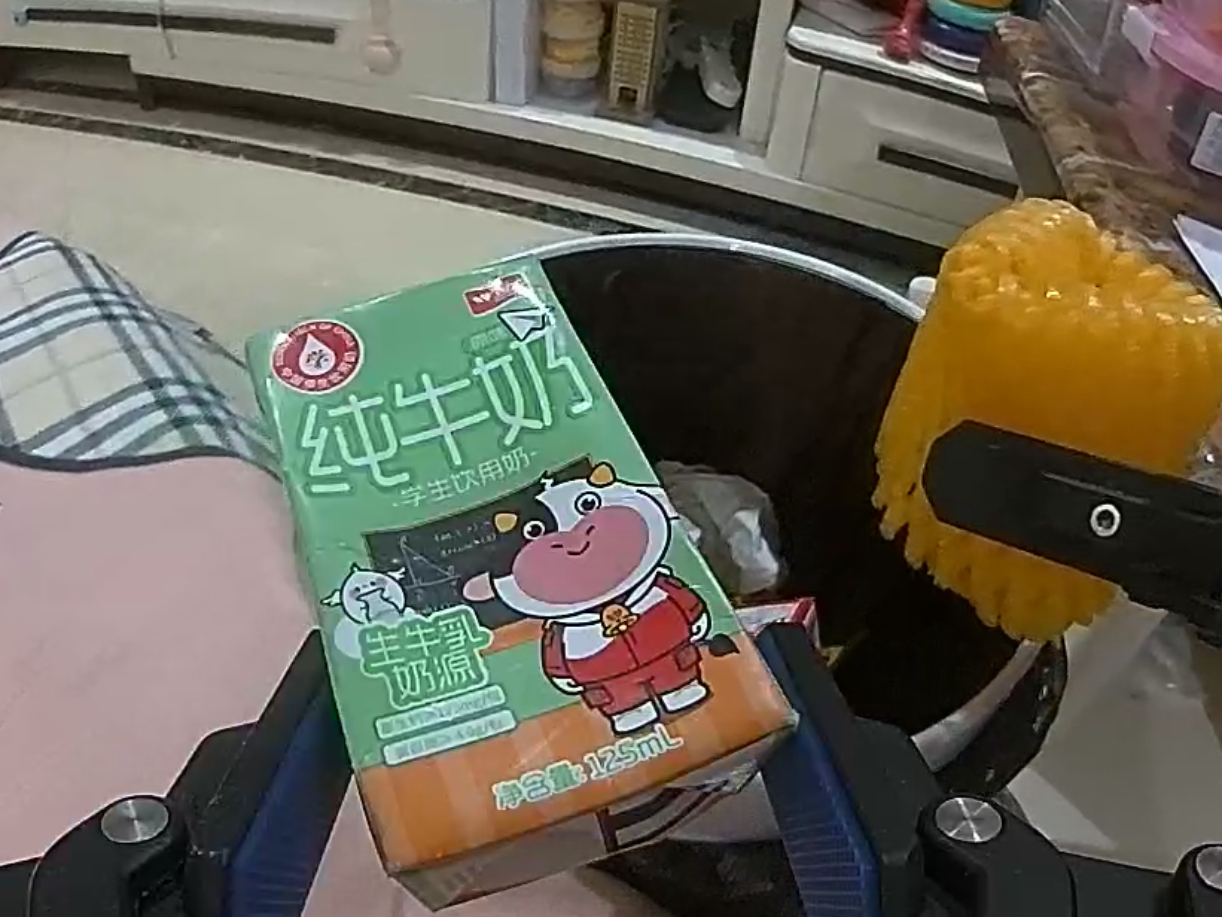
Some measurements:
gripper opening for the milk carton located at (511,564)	4.4 cm
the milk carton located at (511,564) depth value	10.4 cm
